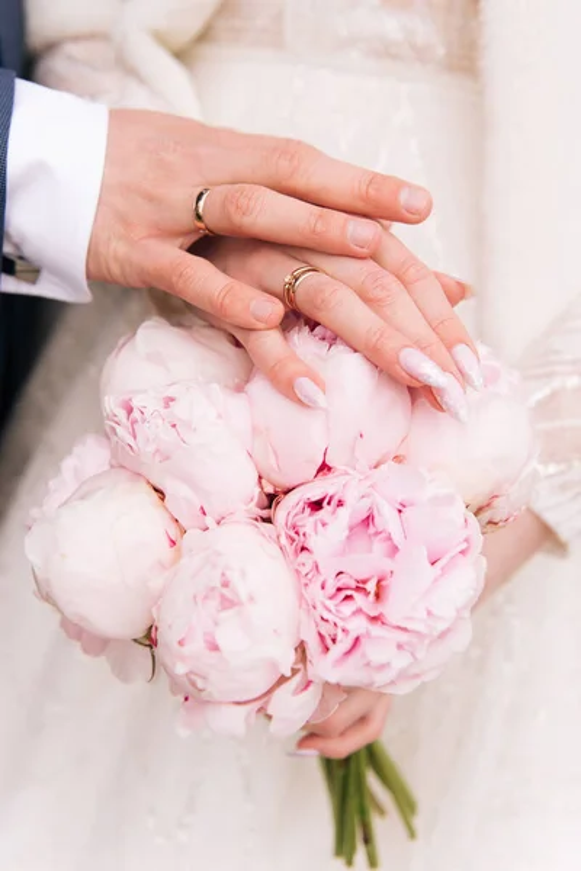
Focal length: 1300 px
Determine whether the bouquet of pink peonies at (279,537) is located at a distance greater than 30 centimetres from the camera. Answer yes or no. yes
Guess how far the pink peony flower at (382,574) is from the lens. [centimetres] 56.2
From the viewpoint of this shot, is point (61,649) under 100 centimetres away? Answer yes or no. yes
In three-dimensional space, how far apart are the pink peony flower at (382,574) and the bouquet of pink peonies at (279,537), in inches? 2.0
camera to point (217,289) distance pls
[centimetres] 66.3
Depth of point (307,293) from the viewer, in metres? 0.656
